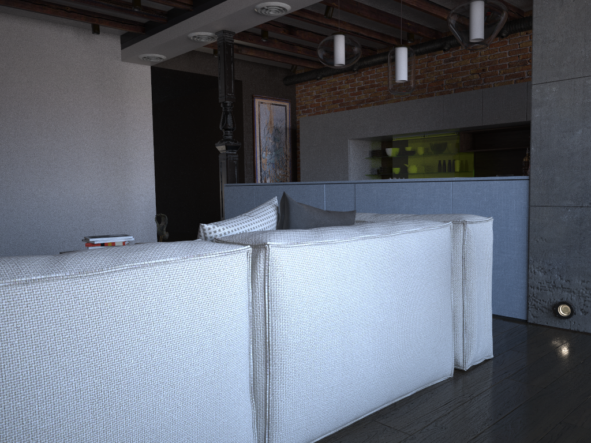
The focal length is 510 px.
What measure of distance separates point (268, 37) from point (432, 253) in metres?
4.71

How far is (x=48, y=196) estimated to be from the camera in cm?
592

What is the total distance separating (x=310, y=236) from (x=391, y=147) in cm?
581

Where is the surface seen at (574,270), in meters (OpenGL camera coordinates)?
(1.49, -0.24, -2.73)

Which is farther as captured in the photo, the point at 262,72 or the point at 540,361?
the point at 262,72

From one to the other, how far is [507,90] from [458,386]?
161 inches

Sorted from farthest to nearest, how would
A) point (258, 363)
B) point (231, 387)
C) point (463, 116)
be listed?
1. point (463, 116)
2. point (258, 363)
3. point (231, 387)

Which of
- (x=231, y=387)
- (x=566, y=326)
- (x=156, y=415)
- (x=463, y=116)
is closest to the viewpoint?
(x=156, y=415)

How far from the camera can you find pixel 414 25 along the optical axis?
608 centimetres

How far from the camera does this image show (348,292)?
1620 millimetres

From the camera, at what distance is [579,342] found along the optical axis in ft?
8.39

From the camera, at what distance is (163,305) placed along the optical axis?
1191 millimetres

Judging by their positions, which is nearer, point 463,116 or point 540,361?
point 540,361

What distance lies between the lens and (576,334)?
270 centimetres

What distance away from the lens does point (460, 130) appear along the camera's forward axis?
5.90 meters

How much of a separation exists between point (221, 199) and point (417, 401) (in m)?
3.80

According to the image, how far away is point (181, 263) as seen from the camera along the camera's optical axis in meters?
1.25

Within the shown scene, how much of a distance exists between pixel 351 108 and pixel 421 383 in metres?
6.17

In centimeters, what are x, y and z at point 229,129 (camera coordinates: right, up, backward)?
(-67, 98, -527)

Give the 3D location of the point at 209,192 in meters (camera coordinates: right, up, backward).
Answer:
(-1.45, 0.54, -8.59)

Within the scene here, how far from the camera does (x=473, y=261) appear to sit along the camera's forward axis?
2.18 m

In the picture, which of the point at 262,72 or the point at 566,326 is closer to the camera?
the point at 566,326

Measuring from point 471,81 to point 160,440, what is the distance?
20.0 feet
